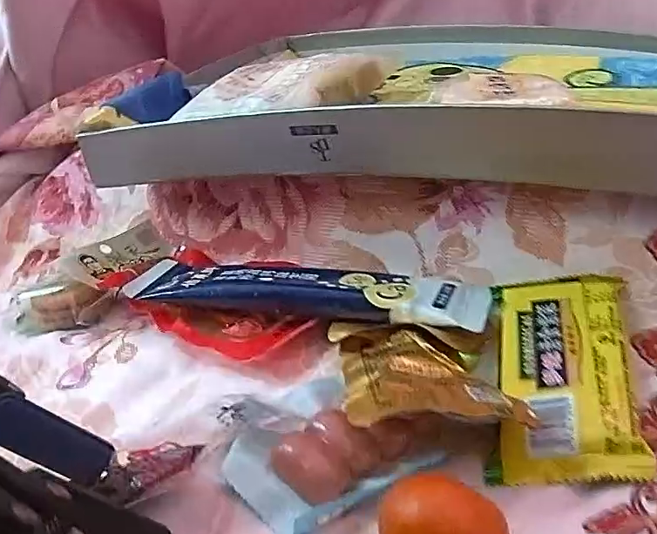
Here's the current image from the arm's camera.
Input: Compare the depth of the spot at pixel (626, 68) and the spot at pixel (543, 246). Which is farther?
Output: The spot at pixel (626, 68).
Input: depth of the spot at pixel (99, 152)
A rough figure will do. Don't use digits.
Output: Thirty-six centimetres.
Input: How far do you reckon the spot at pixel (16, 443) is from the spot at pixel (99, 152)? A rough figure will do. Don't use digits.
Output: Twenty centimetres.
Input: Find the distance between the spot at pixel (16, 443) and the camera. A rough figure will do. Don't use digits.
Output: Twenty centimetres.
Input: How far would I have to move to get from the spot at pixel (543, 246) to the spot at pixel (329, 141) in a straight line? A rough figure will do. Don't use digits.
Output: Ten centimetres.
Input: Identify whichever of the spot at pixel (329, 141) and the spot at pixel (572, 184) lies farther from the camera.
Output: The spot at pixel (329, 141).
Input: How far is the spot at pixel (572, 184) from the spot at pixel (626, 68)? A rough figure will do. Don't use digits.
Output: Twenty-three centimetres.
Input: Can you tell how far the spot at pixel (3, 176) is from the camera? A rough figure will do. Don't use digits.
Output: Forty-eight centimetres.
